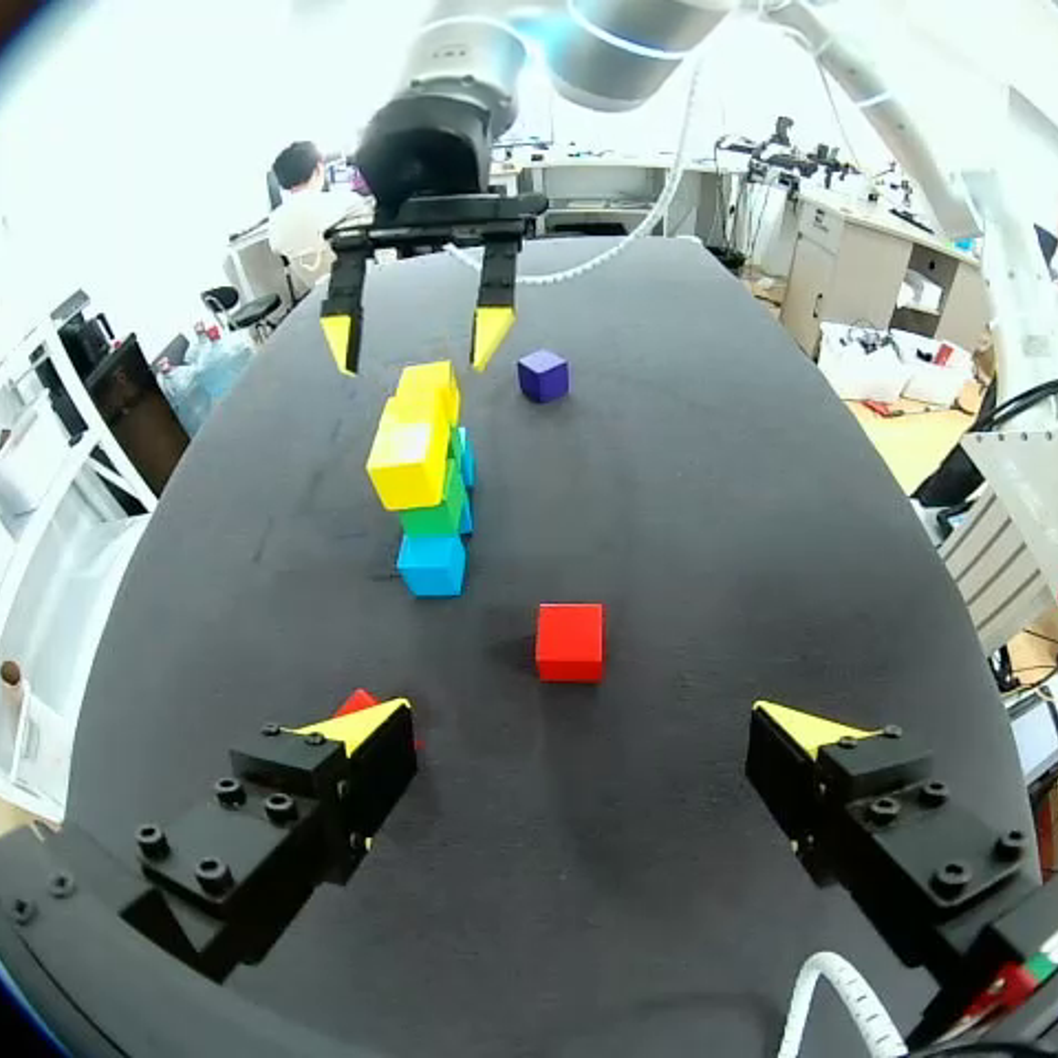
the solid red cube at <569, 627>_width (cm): 3.0
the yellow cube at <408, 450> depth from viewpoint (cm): 20.9
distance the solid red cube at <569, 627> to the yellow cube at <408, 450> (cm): 11.5
